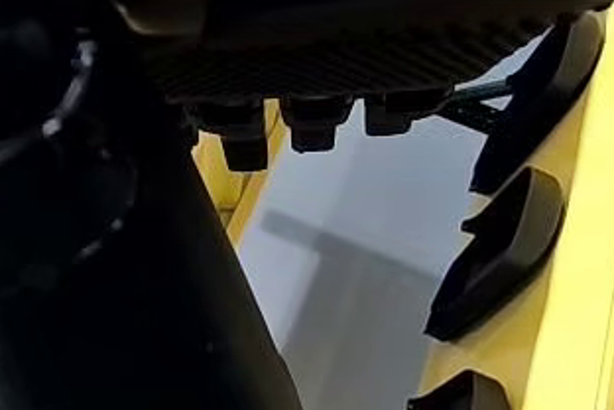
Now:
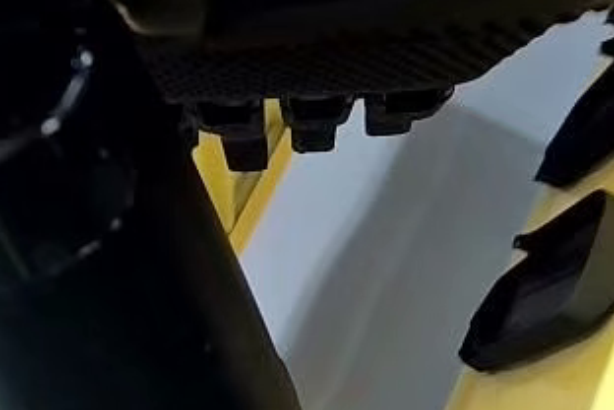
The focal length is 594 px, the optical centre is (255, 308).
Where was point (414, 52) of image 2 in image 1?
on the gripper
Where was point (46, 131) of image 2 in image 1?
on the gripper
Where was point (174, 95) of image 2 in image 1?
on the gripper
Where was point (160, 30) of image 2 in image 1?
on the gripper
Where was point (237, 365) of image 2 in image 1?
on the gripper
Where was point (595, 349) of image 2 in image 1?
out of view
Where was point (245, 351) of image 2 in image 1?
on the gripper
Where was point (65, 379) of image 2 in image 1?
on the gripper
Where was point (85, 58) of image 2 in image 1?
on the gripper
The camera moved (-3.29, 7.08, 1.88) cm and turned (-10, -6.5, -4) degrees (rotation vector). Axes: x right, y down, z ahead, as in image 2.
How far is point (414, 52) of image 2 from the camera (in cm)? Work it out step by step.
Match in image 1: it moves with the camera, so can't triangulate
Depth by eye ~ 6.2 cm
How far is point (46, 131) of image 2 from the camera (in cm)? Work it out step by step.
Match in image 1: it moves with the camera, so can't triangulate
Depth by eye ~ 5.0 cm
